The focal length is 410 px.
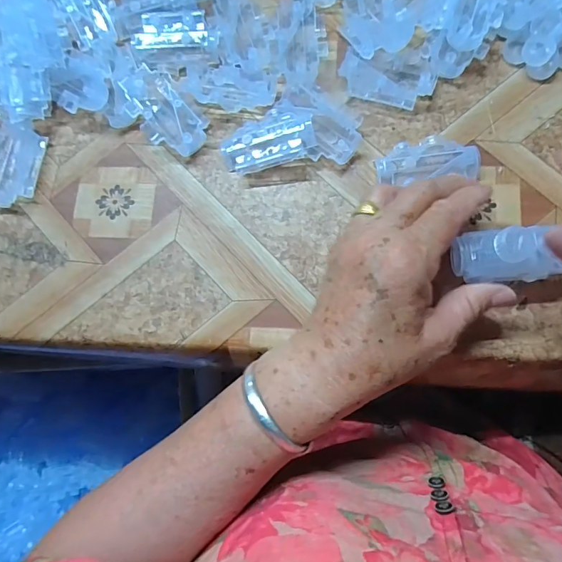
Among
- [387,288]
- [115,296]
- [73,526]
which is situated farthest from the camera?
[115,296]

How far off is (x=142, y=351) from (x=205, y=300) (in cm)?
6.0

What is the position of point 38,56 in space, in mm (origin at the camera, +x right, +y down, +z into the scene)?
(-177, -164, 309)

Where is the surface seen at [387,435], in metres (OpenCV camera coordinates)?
(0.094, 0.137, 0.361)

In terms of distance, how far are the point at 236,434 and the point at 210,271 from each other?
12.0 centimetres

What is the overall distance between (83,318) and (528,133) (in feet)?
1.137

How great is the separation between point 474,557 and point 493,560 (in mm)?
10

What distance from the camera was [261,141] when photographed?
0.296 metres

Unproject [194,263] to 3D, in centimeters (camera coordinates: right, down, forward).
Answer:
(-6.3, -1.3, 30.2)

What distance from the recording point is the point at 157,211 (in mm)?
314

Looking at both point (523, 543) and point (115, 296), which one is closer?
point (523, 543)

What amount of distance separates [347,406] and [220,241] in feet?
0.496

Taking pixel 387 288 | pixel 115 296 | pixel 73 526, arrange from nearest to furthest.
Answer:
pixel 387 288
pixel 73 526
pixel 115 296

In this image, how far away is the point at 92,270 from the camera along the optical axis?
1.021 feet

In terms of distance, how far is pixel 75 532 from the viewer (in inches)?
9.65

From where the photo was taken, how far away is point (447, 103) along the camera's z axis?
0.986 feet

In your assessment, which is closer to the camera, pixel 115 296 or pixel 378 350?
pixel 378 350

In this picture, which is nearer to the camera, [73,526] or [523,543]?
[523,543]

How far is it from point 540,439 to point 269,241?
0.954 ft

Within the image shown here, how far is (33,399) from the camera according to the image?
635 mm

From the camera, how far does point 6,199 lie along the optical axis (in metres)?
0.325

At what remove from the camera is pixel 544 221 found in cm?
27.5

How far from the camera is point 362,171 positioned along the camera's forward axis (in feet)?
0.984
